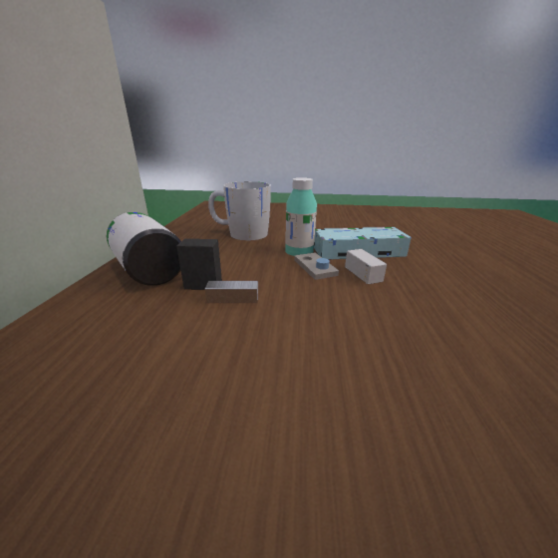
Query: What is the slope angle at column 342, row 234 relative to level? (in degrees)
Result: 1°
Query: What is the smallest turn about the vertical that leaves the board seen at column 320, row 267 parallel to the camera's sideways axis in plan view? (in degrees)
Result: 69°
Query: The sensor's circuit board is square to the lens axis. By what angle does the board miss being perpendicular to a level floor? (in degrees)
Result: 27°
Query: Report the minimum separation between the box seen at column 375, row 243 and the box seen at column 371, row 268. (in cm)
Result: 2.5 centimeters
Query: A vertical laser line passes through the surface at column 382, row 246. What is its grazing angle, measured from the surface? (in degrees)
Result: 0°
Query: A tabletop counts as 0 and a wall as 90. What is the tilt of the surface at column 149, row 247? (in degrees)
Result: 90°
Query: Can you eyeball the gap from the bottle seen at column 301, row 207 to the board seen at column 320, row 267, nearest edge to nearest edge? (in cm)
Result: 1.0 centimeters
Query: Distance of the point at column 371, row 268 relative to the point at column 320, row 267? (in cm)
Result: 6.8 centimeters
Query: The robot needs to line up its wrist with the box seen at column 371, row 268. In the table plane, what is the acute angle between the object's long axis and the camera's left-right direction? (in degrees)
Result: 71°
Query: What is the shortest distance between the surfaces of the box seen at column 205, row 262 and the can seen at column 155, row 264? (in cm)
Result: 0.8 centimeters
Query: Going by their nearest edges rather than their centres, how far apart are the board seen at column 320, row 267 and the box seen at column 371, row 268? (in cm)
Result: 2.4 centimeters
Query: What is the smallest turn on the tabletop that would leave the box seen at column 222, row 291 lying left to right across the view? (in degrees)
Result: 1°
